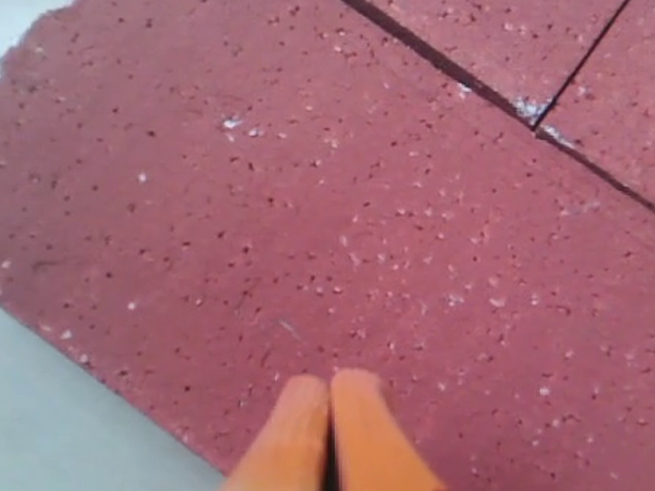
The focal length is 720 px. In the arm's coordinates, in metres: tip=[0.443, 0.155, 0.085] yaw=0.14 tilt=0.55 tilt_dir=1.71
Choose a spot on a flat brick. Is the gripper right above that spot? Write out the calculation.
Flat brick: at (312, 210)
Spot straight below the gripper: (329, 411)
Error right in the image ~ -0.006 m
Error up in the image ~ 0.050 m
Image right, in the arm's axes = (cos(yaw), sin(yaw)) = (cos(0.14), sin(0.14)) = (0.990, 0.140)
Image up, in the arm's axes = (-sin(yaw), cos(yaw)) = (-0.140, 0.990)
Move = error right * image right + error up * image up = -0.006 * (0.990, 0.140) + 0.050 * (-0.140, 0.990) = (-0.013, 0.049) m
New position = tip + move = (0.443, 0.155) + (-0.013, 0.049) = (0.430, 0.204) m
Distance to move = sqrt((-0.013)**2 + 0.049**2) = 0.051 m
Lined up (within 0.02 m)? 0.051 >= 0.02, so no
